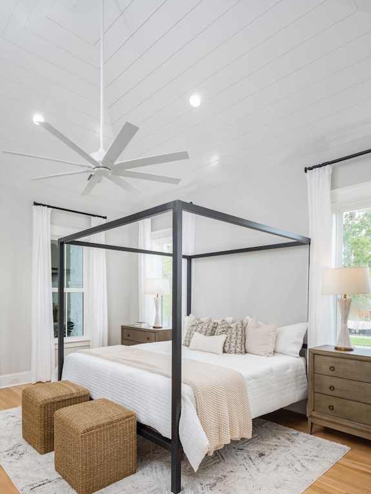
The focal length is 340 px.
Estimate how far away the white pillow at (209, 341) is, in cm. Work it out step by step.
Opposite edges: (191, 339), (223, 345)
Actual size ≈ 33.2 cm
Apparent size = √((223 − 191)² + (345 − 339)²) = 33 px
Distance from the camera = focal length × actual size ÷ apparent size = 340 × 33.2 ÷ 33 = 342.1 cm
